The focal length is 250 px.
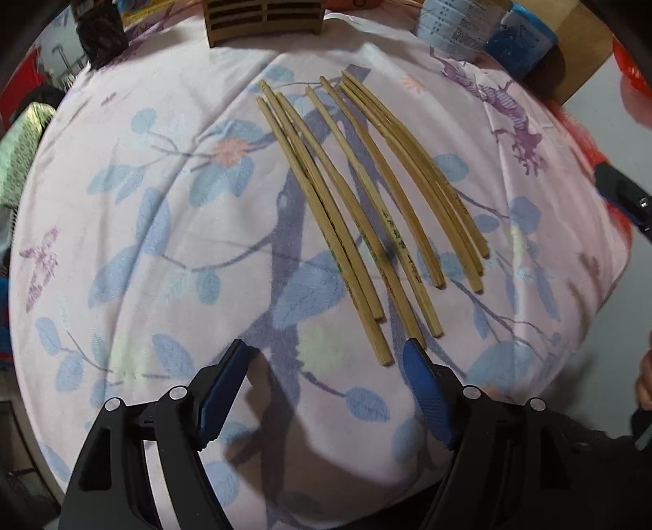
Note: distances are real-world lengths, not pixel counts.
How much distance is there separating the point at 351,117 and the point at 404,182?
0.226ft

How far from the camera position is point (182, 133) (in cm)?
14.4

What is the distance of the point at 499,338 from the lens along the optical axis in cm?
13.7

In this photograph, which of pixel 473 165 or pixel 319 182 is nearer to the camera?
pixel 319 182

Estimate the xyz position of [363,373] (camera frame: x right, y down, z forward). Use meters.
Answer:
(0.019, 0.051, 0.125)

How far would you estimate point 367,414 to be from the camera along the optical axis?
0.118 meters

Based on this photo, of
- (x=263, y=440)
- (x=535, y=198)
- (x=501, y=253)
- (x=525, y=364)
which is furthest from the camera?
(x=535, y=198)

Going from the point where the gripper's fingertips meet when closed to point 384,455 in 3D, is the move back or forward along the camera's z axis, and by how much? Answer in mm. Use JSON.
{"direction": "back", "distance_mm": 21}

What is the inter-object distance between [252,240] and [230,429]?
10.4 cm

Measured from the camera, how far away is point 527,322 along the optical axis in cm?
14.3

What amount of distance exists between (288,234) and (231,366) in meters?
0.077

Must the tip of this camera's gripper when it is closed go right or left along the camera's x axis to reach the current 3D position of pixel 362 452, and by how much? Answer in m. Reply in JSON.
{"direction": "right", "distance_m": 0.019}

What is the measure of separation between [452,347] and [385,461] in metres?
0.077

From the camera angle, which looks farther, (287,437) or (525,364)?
(525,364)

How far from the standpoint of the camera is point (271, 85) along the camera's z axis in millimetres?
167

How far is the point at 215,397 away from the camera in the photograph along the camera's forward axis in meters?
0.076

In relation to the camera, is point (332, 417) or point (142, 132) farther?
point (142, 132)

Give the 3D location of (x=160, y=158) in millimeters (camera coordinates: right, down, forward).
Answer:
(-121, -86, 137)

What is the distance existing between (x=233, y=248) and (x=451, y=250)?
13.6cm

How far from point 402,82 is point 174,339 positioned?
0.293 metres

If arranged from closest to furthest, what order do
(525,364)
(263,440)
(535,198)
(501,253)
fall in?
(263,440) → (525,364) → (501,253) → (535,198)

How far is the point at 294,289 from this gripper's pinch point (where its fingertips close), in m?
0.033

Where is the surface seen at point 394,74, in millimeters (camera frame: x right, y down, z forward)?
(70, -214, 193)

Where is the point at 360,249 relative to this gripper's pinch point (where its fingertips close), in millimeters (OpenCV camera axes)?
(19, -51, 12)

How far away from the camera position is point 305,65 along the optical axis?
0.180 metres

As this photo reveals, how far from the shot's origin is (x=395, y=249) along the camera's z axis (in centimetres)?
14.5

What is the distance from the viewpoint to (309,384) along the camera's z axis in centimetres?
12.0
